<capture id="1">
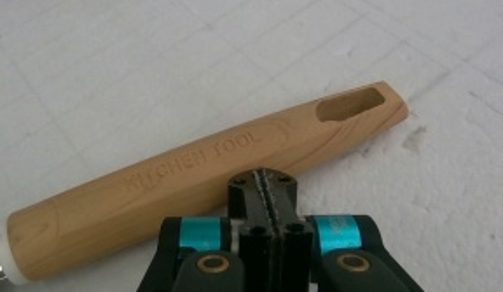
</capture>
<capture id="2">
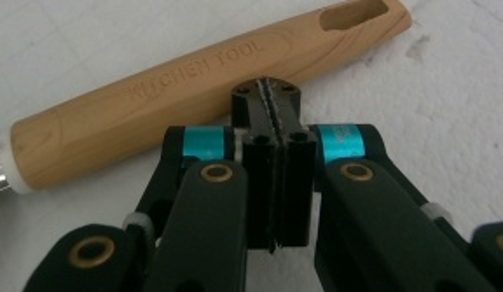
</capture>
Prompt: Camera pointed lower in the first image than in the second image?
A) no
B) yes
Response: A)

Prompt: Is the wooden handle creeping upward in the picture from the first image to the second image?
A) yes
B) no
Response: A)

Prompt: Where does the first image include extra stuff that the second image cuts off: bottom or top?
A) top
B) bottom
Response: A)

